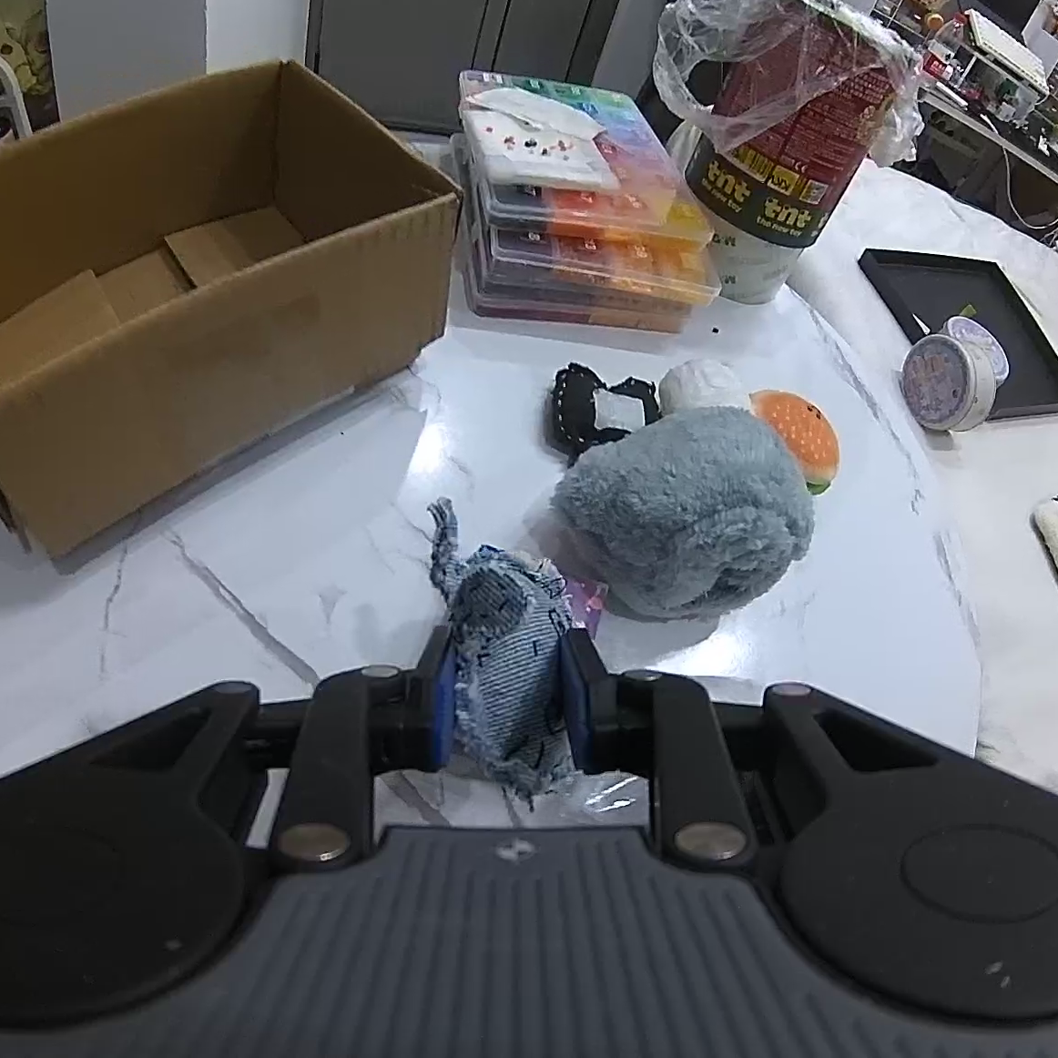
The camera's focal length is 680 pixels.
To reach the grey fluffy plush, which way would the black tray near (921, 287) need to slide across the image, right or left? Left
Is the grey fluffy plush narrow enough to go between the gripper's fingers at their full opening of 20 centimeters? Yep
If the gripper picked up the black tray near (921, 287), would it bring it closer to the camera or farther from the camera to place it at the grey fluffy plush? Closer
Hey, in this wrist-cam shot, is the black tray near (921, 287) down or up from the grey fluffy plush? Up
